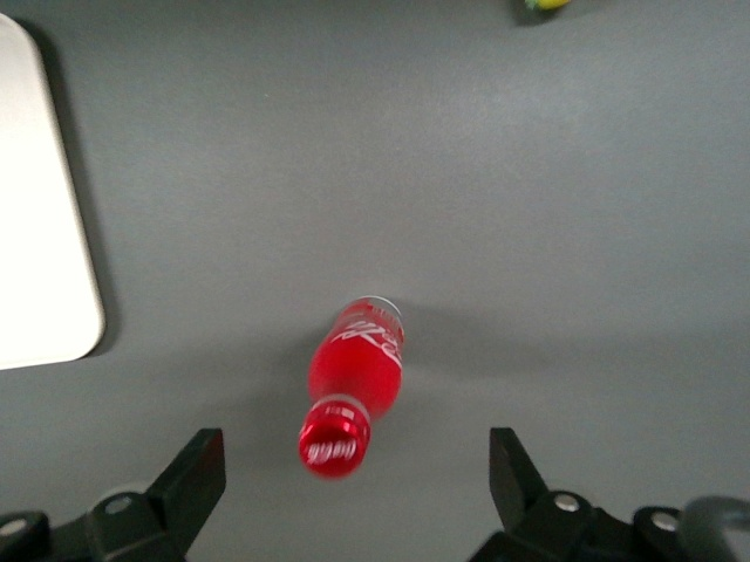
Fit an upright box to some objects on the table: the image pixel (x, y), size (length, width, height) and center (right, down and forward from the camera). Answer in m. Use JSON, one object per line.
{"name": "red bottle", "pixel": [355, 374], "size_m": [0.043, 0.033, 0.189], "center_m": [-0.007, 0.038, 0.253]}

